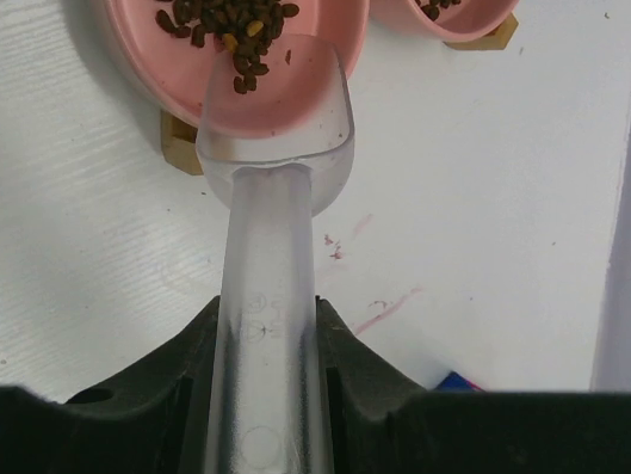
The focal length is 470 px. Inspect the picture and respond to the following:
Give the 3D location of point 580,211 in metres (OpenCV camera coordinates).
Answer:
(0.307, -0.029, 0.554)

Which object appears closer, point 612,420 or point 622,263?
point 612,420

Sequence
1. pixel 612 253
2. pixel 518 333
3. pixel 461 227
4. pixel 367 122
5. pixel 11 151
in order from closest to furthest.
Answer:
1. pixel 11 151
2. pixel 367 122
3. pixel 461 227
4. pixel 518 333
5. pixel 612 253

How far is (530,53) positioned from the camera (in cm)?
41.2

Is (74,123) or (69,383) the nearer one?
(74,123)

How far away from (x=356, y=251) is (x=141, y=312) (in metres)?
0.164

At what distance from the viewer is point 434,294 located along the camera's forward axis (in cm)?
43.5

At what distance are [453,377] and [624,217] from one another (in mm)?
334

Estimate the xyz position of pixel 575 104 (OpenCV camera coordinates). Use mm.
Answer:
(260, -132, 479)

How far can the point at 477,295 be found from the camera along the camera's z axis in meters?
0.478

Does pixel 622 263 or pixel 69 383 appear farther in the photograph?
pixel 622 263

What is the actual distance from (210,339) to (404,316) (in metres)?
0.333

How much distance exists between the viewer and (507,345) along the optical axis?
1.797 ft

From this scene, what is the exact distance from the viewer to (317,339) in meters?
0.109

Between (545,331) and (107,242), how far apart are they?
546mm

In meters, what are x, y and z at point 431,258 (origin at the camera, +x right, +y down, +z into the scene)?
(0.101, 0.019, 0.415)

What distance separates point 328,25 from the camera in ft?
0.813

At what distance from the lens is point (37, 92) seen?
0.208 metres

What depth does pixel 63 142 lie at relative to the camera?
0.220 m

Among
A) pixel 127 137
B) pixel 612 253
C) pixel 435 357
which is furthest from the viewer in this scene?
pixel 612 253

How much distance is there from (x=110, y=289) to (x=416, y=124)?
0.244 metres

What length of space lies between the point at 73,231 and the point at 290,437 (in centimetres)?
18.8

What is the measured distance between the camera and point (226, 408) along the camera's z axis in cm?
10.2
